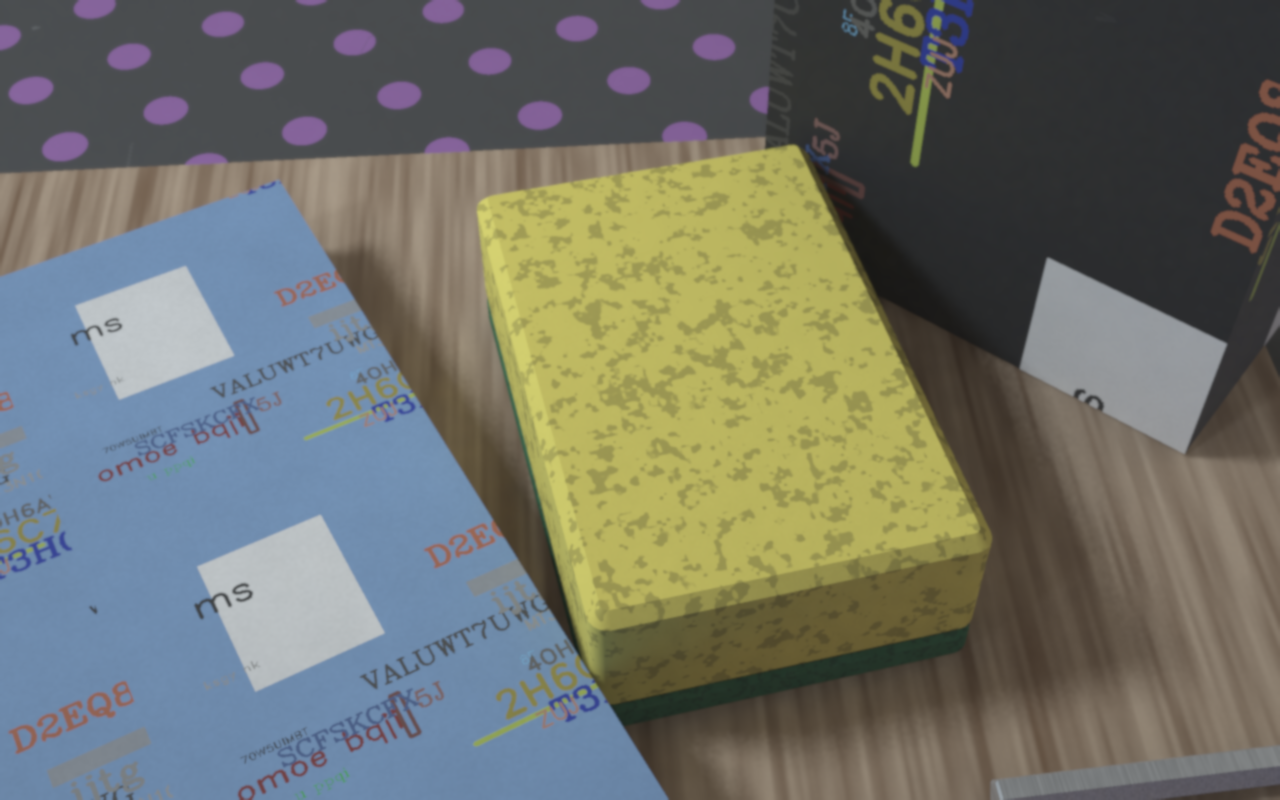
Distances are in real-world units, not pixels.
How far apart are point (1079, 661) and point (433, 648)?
9.9 cm

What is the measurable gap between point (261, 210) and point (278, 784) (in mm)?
117

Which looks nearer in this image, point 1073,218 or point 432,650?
point 432,650

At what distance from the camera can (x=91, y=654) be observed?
0.236 meters

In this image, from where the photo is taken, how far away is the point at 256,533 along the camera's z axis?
0.822 feet

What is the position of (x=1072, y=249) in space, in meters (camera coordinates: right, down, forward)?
(0.071, -0.025, 0.267)

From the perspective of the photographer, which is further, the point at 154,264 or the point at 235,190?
the point at 235,190

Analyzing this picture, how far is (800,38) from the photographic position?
27.7 centimetres

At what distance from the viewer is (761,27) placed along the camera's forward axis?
1.194 feet

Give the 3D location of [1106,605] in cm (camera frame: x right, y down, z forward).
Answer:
(7.4, 3.3, 26.0)

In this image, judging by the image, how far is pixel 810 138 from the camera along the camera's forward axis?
290 mm

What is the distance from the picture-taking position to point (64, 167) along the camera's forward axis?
33.4 cm

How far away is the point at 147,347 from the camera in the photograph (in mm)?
276

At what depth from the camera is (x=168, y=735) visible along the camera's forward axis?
228mm

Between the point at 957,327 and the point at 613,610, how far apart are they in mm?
103

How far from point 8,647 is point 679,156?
0.162 meters

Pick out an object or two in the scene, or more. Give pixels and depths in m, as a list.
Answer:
- sponge (723, 435): 0.245 m

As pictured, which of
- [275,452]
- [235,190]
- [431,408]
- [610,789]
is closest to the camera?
[610,789]
